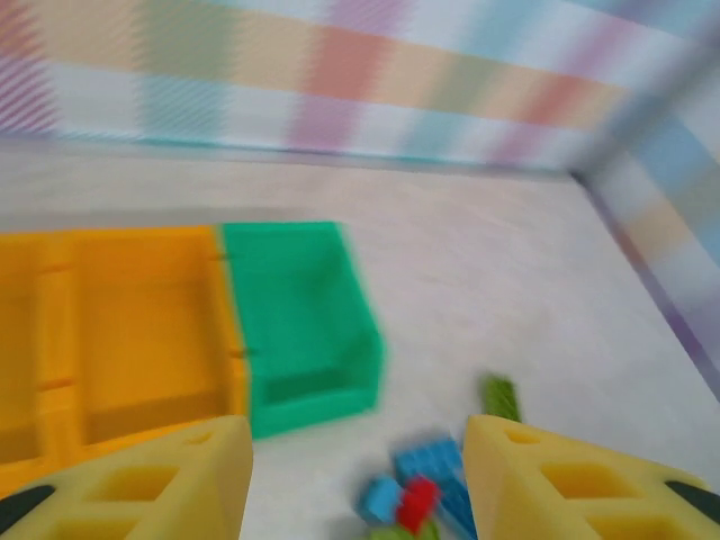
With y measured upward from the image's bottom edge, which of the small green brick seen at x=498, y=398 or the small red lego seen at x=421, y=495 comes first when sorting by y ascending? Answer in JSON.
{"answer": "the small red lego"}
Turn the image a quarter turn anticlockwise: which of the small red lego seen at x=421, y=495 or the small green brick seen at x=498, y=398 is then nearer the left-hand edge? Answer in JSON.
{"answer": "the small green brick"}
